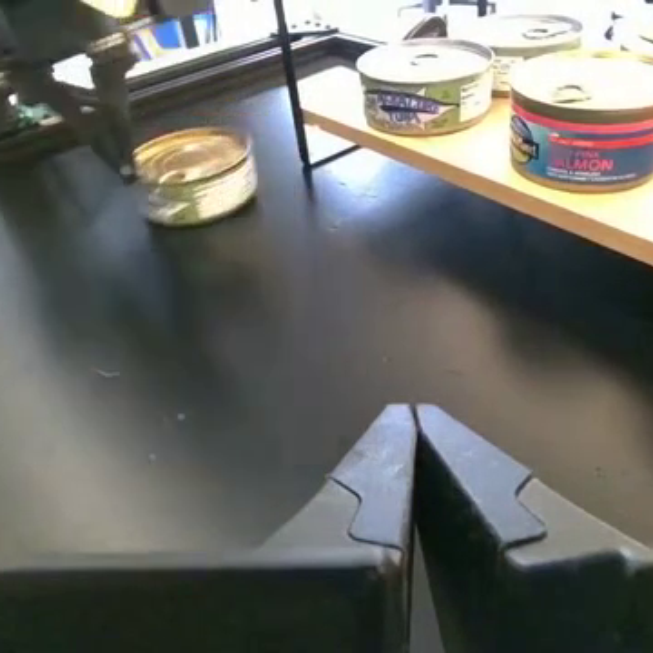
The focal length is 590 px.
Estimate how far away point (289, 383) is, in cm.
26.9
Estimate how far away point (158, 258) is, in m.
0.362
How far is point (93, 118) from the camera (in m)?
0.350
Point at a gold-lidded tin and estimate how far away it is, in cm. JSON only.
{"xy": [196, 164], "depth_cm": 38.9}
